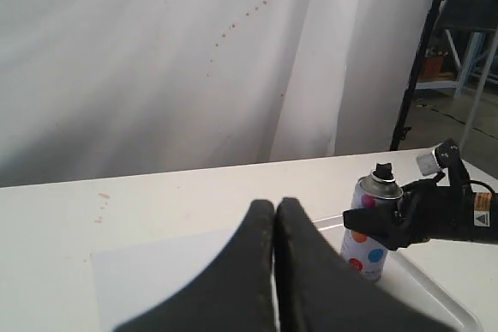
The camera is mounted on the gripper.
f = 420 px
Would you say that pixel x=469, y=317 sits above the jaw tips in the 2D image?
No.
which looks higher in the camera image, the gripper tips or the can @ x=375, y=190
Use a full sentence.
The can @ x=375, y=190 is higher in the camera image.
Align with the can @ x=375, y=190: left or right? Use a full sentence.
To center on the can @ x=375, y=190, the arm must translate right.
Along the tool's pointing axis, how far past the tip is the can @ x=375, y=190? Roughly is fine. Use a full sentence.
Along where the gripper points, the separation between its tips and the can @ x=375, y=190 is 0.35 meters.
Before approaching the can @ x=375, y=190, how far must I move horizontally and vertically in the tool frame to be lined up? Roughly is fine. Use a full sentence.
The alignment correction needed for the can @ x=375, y=190 in the gripper's own frame is 0.12 meters right and 0.17 meters down.
